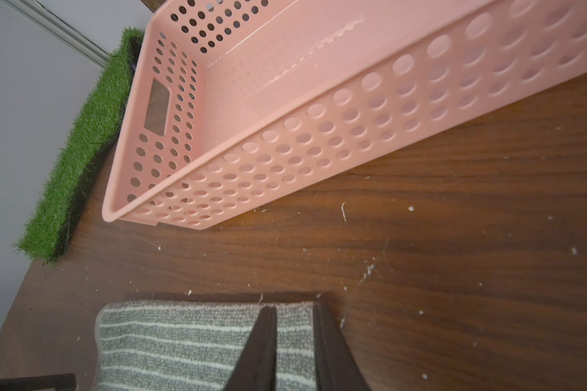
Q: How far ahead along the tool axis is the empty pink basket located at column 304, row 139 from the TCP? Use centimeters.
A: Around 7.4 cm.
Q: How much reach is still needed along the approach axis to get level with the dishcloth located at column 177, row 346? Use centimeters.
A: Around 5.6 cm.
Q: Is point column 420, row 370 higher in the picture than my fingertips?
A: Nope.
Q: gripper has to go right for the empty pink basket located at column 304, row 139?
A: Yep.
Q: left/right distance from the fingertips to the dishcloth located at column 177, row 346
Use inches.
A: Left: 3.6 in.
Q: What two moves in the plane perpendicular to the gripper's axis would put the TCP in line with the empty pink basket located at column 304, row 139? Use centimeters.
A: Right: 1.2 cm and up: 4.8 cm.
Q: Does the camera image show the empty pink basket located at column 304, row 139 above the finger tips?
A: Yep.
